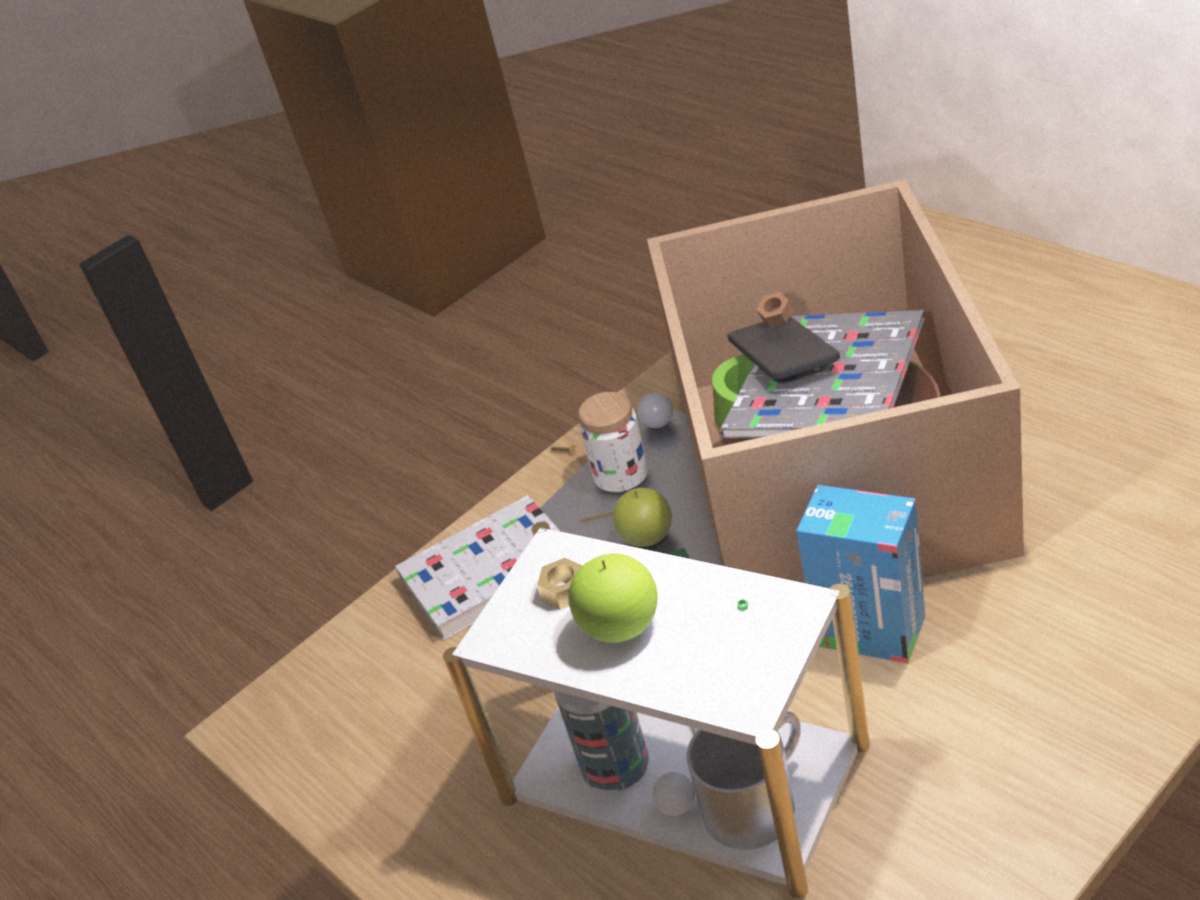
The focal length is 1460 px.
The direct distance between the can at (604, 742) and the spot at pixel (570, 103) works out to two hundred ninety centimetres.
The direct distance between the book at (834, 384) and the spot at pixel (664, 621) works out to thirty-eight centimetres.
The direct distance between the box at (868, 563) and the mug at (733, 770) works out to twenty-three centimetres.
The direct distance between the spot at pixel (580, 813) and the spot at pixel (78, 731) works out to one hundred forty-eight centimetres.
